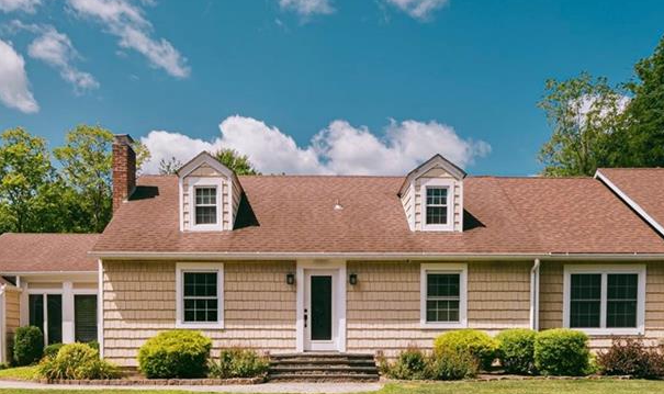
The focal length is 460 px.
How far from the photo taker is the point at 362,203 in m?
16.1

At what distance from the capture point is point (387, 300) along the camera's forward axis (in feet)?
43.3

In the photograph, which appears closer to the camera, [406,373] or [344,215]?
[406,373]

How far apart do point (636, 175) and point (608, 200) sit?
1.98m

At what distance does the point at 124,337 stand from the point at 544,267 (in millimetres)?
12515

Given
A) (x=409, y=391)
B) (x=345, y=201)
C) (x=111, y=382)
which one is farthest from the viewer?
(x=345, y=201)

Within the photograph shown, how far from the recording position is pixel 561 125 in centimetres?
3013

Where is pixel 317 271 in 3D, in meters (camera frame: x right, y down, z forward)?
(-0.39, 2.28, 13.46)

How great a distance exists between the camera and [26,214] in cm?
3269

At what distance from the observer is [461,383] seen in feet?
34.9

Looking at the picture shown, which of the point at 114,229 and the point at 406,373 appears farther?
the point at 114,229

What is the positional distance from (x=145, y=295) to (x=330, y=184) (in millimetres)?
7605

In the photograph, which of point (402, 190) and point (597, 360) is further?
point (402, 190)

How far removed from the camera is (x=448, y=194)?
14.4 meters

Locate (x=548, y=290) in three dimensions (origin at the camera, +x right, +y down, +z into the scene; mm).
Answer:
(6501, 2830, 13182)

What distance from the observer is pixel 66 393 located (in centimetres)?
992

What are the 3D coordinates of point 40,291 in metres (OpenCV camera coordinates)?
(-11.10, 3.69, 17.62)

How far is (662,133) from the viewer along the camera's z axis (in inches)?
978

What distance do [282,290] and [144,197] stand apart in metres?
6.52

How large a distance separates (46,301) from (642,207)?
2165 cm

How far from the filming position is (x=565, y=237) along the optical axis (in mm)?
13564

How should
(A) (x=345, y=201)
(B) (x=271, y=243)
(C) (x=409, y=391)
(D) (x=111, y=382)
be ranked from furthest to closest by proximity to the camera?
(A) (x=345, y=201), (B) (x=271, y=243), (D) (x=111, y=382), (C) (x=409, y=391)

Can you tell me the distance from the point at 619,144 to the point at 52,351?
99.3 feet
